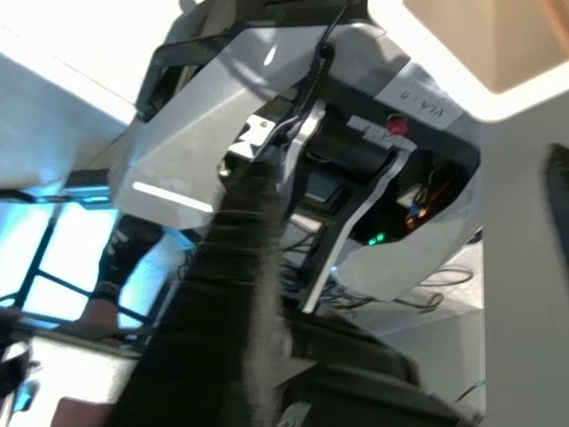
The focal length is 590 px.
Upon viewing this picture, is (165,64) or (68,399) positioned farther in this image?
(165,64)

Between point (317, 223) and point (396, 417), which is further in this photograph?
point (317, 223)

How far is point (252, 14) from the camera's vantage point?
0.687m

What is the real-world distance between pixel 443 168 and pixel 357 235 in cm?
20.9

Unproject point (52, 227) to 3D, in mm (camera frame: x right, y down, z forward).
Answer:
(-631, 37, 1712)

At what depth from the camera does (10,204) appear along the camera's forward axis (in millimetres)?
1651

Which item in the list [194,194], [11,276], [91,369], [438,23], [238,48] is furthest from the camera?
[11,276]

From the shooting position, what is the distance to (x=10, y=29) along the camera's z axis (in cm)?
110.6

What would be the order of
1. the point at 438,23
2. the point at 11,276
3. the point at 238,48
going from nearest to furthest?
1. the point at 438,23
2. the point at 238,48
3. the point at 11,276

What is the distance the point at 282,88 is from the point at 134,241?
102.8 centimetres

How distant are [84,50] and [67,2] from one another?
105 mm

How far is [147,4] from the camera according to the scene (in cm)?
98.6

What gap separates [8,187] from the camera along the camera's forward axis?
158.1 cm

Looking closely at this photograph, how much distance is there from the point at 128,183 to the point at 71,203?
0.668m

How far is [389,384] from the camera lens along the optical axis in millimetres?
551

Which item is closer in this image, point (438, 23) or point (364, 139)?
point (438, 23)

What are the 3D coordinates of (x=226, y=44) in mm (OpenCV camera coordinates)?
(-68, -202, 714)

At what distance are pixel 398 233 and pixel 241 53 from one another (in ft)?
1.397

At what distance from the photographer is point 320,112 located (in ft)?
2.738

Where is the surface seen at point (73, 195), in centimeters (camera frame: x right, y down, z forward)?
(-50.5, -4.4, 150.5)

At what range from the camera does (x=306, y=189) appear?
90.9 cm

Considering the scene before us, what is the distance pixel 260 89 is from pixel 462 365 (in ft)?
4.200

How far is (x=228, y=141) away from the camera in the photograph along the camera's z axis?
84.0 cm
